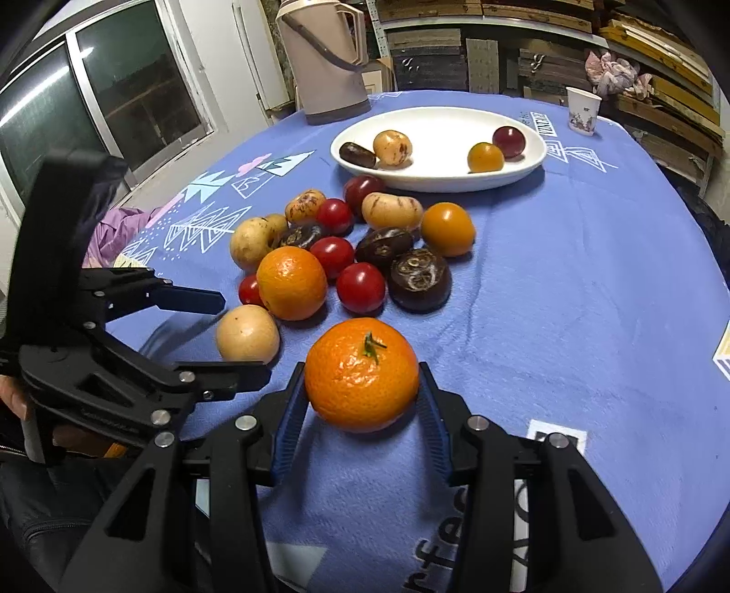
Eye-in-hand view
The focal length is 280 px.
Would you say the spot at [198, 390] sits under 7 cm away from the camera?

No

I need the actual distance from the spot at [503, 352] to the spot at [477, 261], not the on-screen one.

Around 7.4 cm

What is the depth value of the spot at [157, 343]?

Around 20.3 cm

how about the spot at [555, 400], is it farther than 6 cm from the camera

Yes

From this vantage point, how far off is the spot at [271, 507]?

Around 10.5 cm

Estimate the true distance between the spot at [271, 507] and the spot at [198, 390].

Around 6.9 cm

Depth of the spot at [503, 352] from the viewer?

Around 13.9 cm

